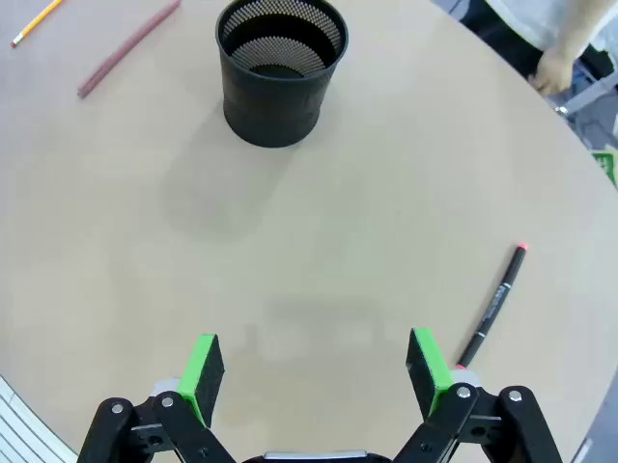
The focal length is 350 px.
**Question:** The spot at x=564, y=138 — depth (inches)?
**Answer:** about 13.3 in

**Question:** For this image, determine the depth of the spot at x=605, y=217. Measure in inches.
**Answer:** about 13.2 in

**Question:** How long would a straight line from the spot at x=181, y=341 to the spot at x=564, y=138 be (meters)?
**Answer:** about 0.467 m

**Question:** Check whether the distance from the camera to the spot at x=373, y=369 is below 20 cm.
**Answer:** no

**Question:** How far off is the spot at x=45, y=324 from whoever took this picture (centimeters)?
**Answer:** about 22.9 cm

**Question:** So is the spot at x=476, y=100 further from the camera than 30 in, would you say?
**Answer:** no

